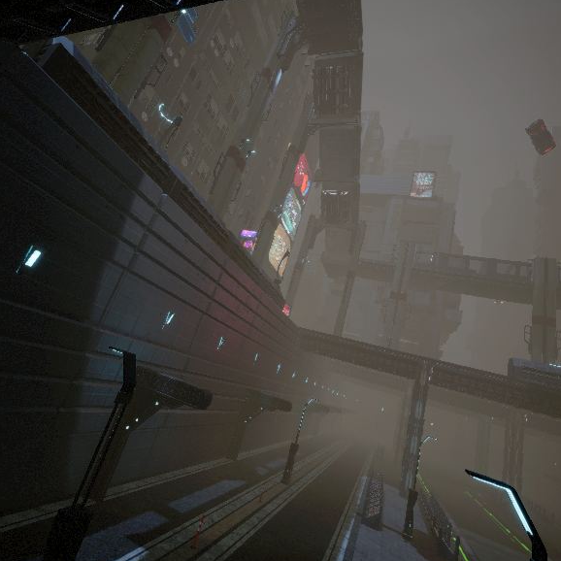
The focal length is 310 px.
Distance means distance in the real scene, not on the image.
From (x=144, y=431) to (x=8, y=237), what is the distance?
10.4m

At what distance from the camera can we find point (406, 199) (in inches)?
2536

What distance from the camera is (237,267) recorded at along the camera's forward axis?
19.5 m

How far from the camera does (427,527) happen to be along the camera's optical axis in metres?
20.9

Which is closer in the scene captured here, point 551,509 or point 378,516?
point 378,516

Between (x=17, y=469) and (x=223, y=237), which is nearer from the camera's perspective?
(x=17, y=469)

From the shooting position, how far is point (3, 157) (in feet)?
25.7

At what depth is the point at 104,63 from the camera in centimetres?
1404

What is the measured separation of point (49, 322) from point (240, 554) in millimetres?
10435

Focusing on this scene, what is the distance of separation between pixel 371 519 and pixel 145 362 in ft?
51.5

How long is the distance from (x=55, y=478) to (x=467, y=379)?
101 ft

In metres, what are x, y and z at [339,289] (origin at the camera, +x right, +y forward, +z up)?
(12.24, 65.02, -1.91)

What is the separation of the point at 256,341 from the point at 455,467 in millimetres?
71781

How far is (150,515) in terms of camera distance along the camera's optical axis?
471 inches

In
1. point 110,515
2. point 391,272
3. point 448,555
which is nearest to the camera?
point 110,515

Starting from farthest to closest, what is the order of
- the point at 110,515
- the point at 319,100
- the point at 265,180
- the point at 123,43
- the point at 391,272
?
the point at 391,272 > the point at 265,180 > the point at 319,100 > the point at 123,43 > the point at 110,515

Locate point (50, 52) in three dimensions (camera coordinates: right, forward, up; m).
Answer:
(-6.70, 8.85, 6.64)

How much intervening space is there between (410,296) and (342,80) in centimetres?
3594

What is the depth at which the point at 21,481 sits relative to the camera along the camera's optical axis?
9.89 metres

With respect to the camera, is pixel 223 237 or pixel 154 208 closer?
pixel 154 208

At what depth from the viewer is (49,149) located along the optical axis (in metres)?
8.76

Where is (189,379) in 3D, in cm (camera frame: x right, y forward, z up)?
(-491, 1684, -538)

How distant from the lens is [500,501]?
1558 inches
